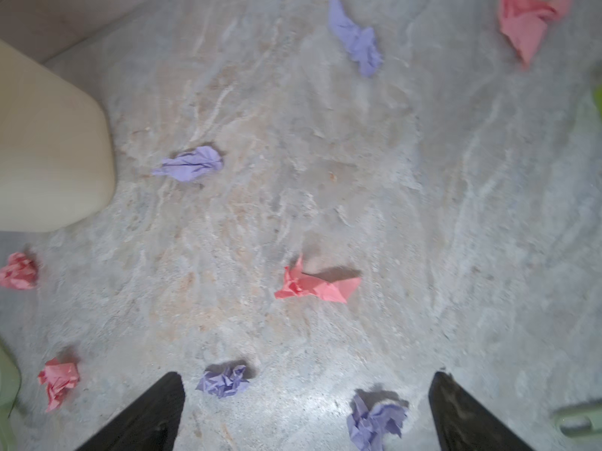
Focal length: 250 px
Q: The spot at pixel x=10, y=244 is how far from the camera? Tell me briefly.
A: Looks like 45.9 cm.
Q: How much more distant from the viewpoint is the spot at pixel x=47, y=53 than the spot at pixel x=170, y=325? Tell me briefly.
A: 15.6 cm, approximately.
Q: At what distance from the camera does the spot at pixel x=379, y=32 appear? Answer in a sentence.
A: I'd estimate 29.3 cm.
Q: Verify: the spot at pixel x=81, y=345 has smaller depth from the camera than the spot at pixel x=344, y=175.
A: No.
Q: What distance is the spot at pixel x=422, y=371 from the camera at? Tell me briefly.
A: 24.1 cm from the camera.
